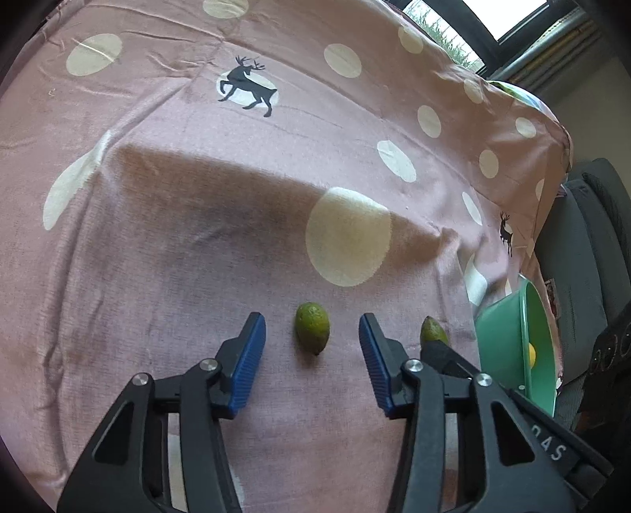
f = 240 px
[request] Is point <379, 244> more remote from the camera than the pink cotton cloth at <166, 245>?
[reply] Yes
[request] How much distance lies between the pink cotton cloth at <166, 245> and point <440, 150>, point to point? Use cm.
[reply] 44.5
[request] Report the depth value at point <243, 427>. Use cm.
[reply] 9.6
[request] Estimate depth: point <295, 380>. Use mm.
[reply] 120
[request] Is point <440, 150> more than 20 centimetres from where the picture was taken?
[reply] Yes
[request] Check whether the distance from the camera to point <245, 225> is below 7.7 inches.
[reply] Yes
